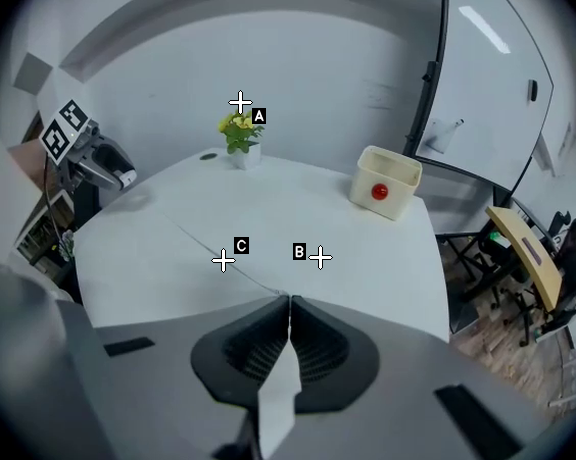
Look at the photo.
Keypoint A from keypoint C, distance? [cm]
Approximately 67.9 cm
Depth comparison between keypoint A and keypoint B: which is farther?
Keypoint A
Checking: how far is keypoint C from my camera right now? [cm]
Approximately 21.6 cm
